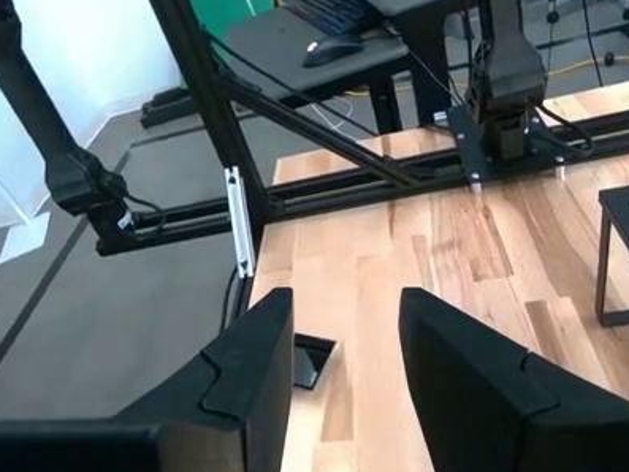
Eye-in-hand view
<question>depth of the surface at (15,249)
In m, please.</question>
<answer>2.70</answer>
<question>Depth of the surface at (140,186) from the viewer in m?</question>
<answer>2.80</answer>
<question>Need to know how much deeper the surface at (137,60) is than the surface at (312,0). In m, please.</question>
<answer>2.11</answer>
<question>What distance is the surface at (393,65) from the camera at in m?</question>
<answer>1.00</answer>
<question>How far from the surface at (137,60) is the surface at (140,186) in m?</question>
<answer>1.16</answer>
